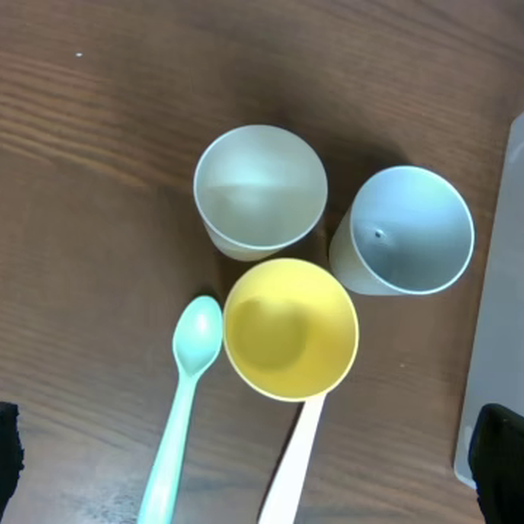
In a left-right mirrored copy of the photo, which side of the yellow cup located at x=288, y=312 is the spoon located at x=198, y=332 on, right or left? right
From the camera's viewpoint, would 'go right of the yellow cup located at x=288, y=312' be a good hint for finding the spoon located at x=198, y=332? no
